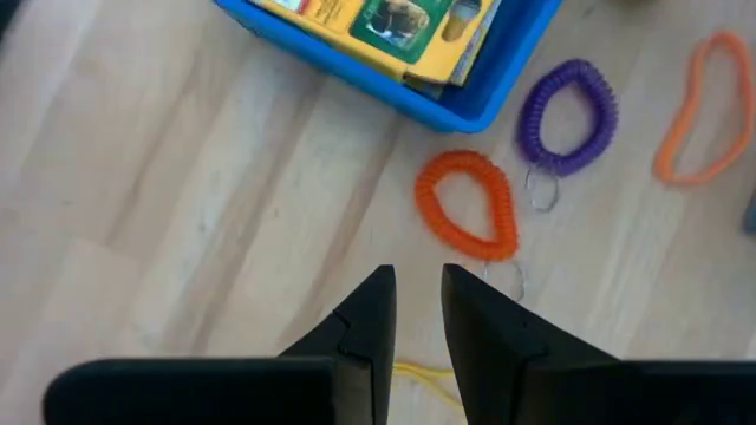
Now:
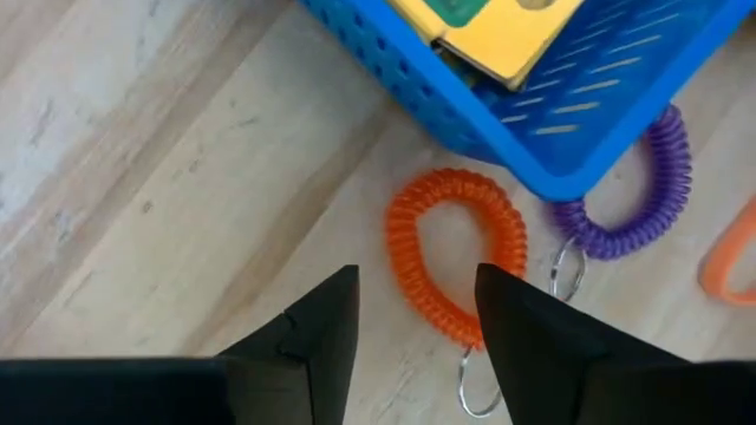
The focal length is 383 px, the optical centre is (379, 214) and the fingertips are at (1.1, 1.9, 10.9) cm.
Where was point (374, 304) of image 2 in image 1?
[417, 242]
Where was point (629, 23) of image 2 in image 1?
[518, 23]
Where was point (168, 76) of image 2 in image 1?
[272, 137]
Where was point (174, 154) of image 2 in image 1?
[284, 178]
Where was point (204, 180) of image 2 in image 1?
[303, 188]
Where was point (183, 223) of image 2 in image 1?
[297, 217]
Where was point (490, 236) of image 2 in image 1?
[484, 185]
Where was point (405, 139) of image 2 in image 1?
[415, 134]
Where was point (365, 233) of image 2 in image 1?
[403, 200]
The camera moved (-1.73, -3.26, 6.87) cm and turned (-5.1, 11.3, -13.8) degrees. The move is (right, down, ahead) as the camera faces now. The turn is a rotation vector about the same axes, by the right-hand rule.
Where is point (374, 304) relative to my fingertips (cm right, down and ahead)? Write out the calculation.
Same point in image 1: (417, 242)
Lens distortion: small
Corrected for the turn = (417, 242) rotated by (5.1, -11.3, 13.8) degrees = (338, 207)
Disparity in y = 207 − 304 = -97 px
Pixels from centre = 207 − 214 = -7 px
Depth = (focal length × move down − pixels from centre × move ahead) / disparity = (383 × (-3.26) − (-7) × 6.87) / (-97) = (-1248.58 − (-48.09)) / (-97) = -1200.49 / (-97) = 12.4 cm
Right of the camera = (x − centre x) × depth / focal length = (374 − 379) × 12.4 / 383 = -0.2 cm
Down from the camera = (y − centre y) × depth / focal length = (304 − 214) × 12.4 / 383 = 2.9 cm
From the fingertips = (right, down, depth) − fingertips = (-0.2, 2.9, 12.4) − (1.1, 1.9, 10.9) = (-1.3, 1.0, 1.5) cm
Between the fingers? maybe
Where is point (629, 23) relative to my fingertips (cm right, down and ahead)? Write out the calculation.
Same point in image 1: (518, 23)
Lens distortion: small
Corrected for the turn = (518, 23) rotated by (5.1, -11.3, 13.8) degrees = (486, 22)
Disparity in x = 486 − 629 = -143 px
Pixels from centre = 486 − 379 = 107 px
Depth = (focal length × move right − pixels from centre × move ahead) / disparity = (383 × (-1.73) − 107 × 6.87) / (-143) = (-662.59 − 735.09) / (-143) = -1397.68 / (-143) = 9.8 cm
Right of the camera ≈ 6.5 cm
Down from the camera ≈ -5.0 cm
From the fingertips = (right, down, depth) − fingertips = (6.5, -5.0, 9.8) − (1.1, 1.9, 10.9) = (5.4, -6.9, -1.1) cm
Between the fingers? no
